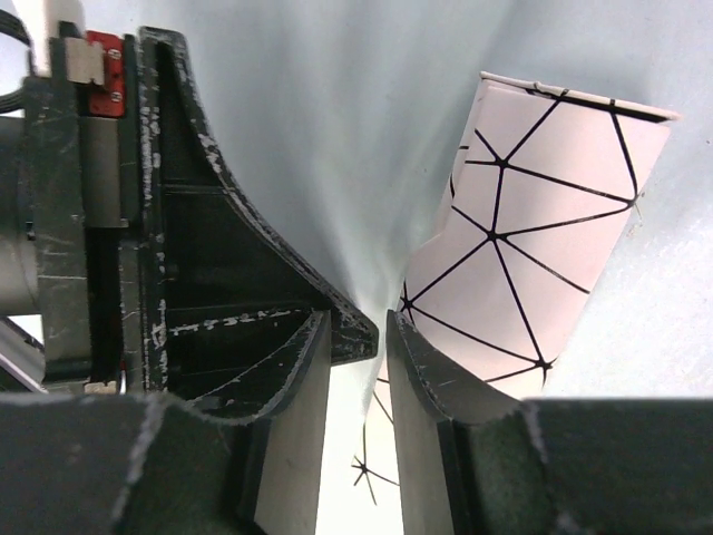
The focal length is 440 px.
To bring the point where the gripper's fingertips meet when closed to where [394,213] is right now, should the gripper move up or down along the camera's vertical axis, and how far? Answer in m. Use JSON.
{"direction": "up", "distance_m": 0.039}

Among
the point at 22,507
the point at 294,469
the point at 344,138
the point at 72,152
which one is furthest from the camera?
the point at 344,138

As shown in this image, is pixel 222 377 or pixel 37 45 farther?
pixel 222 377

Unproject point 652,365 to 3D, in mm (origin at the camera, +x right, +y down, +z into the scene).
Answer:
(102, 33, 151)

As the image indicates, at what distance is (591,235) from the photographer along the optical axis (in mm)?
123

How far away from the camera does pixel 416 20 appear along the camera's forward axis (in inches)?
5.73

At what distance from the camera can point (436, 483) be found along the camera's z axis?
0.194 feet

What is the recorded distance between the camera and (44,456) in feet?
0.103

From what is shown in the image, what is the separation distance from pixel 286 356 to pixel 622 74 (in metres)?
0.126

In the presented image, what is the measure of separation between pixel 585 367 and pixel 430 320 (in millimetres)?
65

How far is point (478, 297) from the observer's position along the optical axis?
0.447 ft

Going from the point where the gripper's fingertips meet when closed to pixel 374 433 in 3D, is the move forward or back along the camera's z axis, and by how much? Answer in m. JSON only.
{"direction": "forward", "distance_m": 0.023}

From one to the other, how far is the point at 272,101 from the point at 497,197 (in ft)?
0.336

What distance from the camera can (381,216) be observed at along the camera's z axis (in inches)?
6.84

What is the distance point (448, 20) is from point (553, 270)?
0.288 ft

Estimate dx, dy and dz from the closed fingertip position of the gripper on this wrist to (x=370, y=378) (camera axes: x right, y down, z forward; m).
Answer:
(0.005, 0.033, 0.054)

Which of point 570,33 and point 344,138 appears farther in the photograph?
point 344,138

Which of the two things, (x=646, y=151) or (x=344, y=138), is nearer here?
(x=646, y=151)

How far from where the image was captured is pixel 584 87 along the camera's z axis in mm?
133

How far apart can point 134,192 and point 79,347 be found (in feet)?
0.134

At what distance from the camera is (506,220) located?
126mm

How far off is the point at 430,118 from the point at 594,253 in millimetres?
71

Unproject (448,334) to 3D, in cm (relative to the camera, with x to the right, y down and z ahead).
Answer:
(2.9, 2.1, 14.4)

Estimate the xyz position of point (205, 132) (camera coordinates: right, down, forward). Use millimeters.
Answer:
(-42, -37, 116)

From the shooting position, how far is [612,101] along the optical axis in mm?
110

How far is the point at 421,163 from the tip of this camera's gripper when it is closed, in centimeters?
6.2

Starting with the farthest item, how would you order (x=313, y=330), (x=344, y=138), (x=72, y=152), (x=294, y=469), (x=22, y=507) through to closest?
(x=344, y=138), (x=313, y=330), (x=72, y=152), (x=294, y=469), (x=22, y=507)
